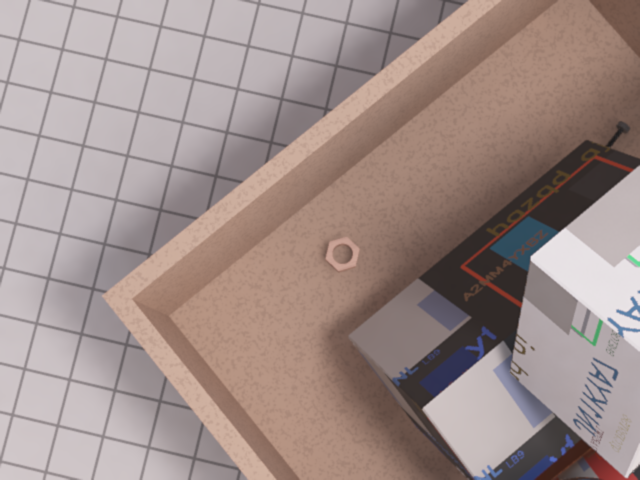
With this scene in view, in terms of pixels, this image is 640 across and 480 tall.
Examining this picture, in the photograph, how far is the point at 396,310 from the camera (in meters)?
0.57

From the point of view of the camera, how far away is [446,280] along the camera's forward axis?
22.25 inches

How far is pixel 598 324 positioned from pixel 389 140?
24.4cm

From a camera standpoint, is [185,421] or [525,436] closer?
[525,436]

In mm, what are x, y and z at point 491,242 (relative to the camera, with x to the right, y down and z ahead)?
(82, 1, 568)

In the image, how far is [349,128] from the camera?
0.53 metres

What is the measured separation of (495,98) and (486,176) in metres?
0.04

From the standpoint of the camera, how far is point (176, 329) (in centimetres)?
60.7

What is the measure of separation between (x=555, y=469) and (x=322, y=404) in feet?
0.41

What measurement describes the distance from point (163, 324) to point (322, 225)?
0.375 feet

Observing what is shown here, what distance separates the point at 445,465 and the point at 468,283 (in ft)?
0.38

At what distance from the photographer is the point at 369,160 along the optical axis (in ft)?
2.09

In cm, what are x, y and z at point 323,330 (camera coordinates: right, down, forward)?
(0.2, 4.7, 62.6)

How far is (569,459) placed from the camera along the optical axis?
612 mm

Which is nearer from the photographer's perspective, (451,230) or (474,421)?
(474,421)

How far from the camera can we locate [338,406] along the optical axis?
62.1 centimetres

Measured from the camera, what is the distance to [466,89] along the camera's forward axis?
0.64 metres

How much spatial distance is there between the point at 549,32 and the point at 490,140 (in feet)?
0.22

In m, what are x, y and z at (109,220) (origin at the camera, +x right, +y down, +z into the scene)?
(-0.112, -0.010, 0.637)

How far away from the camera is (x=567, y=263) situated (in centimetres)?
42.5
